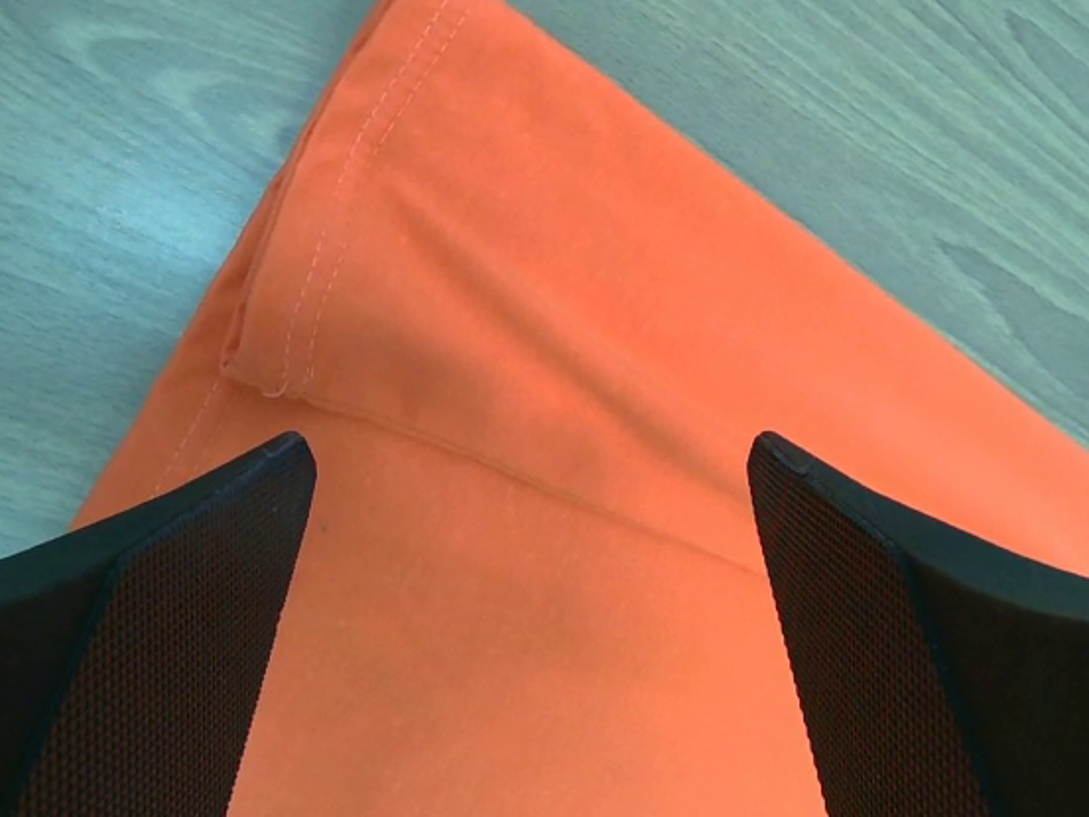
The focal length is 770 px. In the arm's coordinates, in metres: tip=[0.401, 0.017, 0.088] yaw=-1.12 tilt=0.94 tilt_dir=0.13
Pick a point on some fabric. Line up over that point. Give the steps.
Fabric: pixel (528, 323)
Where the gripper would land: (438, 421)
Gap right in the picture ≈ 0.026 m
Gap up in the picture ≈ 0.027 m
Picture right, in the arm's axes = (cos(yaw), sin(yaw)) = (cos(-1.12), sin(-1.12)) = (0.436, -0.900)
Picture up, in the arm's axes = (-sin(yaw), cos(yaw)) = (0.900, 0.436)
Move = gap right × picture right + gap up × picture up = 0.026 × (0.436, -0.900) + 0.027 × (0.900, 0.436) = (0.036, -0.012) m
Goal = tip + move = (0.401, 0.017) + (0.036, -0.012) = (0.437, 0.005) m
Distance to move = √(0.036² + (-0.012)²) = 0.038 m
Lined up to begin with (within 0.02 m)? 0.038 ≥ 0.02, so no
